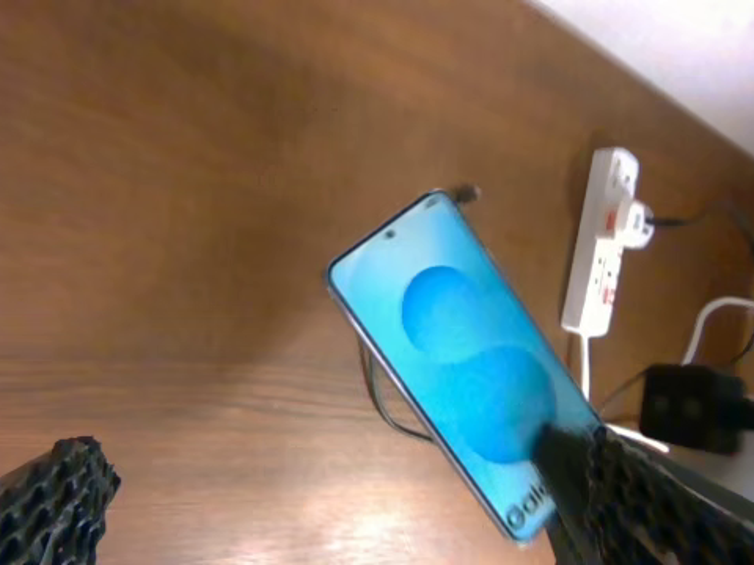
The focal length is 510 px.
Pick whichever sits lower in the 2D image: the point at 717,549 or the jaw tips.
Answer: In the 2D image, the point at 717,549 appears lower than the jaw tips.
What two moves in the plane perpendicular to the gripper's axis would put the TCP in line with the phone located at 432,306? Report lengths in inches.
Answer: Move 1.3 inches right and 1.2 inches down.
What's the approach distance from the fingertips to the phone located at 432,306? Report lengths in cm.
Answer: Approximately 11.8 centimeters.
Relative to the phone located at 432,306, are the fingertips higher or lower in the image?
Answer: The fingertips are lower in the image.
